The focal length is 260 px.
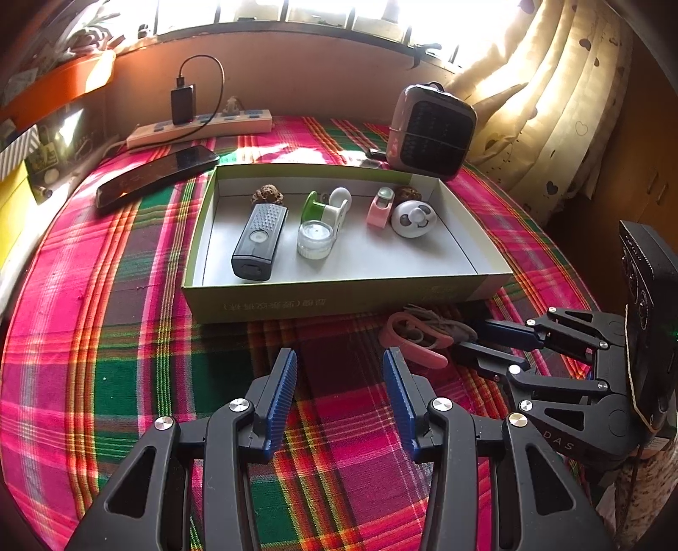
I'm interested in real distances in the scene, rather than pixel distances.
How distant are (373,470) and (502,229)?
0.341 m

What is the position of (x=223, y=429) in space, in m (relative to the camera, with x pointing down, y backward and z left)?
(0.042, -0.065, 0.035)

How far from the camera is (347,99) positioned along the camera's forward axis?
47.3cm

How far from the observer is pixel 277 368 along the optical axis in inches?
3.95

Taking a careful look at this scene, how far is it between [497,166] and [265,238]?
78.0 centimetres

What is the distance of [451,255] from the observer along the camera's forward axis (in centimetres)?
23.7

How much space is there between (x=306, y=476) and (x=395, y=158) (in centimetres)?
35.7

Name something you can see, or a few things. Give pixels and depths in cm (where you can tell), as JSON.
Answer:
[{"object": "power strip", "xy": [237, 126], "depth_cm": 33.7}, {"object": "cable", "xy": [445, 324]}, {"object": "phone", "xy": [157, 174], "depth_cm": 22.6}, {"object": "box", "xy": [339, 297], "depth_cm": 15.2}, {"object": "small heater", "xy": [430, 132], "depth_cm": 28.4}, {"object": "small jar", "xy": [314, 240], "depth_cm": 18.5}]

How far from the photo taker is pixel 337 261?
20.1 centimetres

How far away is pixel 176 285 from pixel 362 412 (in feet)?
0.491

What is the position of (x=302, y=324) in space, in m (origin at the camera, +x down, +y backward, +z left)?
(0.022, -0.163, 0.023)

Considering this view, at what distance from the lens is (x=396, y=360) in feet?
0.343

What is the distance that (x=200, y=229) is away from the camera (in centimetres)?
16.0

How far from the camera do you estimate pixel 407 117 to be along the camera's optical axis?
0.897ft

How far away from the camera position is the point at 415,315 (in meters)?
0.172

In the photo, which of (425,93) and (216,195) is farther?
(425,93)

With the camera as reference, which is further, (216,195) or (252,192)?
(252,192)

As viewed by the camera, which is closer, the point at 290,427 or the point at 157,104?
the point at 290,427
